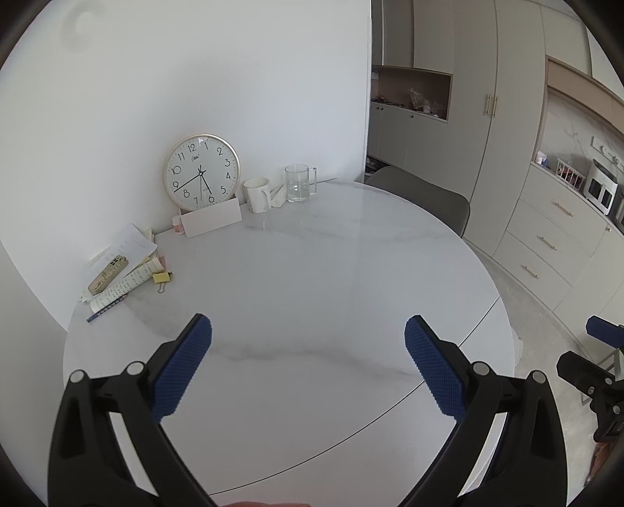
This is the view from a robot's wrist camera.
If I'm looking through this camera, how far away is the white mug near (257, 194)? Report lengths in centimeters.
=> About 74 centimeters
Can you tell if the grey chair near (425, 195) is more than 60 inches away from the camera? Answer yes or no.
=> No
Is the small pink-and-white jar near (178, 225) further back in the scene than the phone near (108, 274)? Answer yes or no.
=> Yes
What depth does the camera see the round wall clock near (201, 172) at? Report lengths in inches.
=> About 26 inches
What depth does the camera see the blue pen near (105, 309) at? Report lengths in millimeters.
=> About 468 millimeters
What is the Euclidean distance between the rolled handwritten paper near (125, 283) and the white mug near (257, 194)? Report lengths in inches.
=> About 19 inches
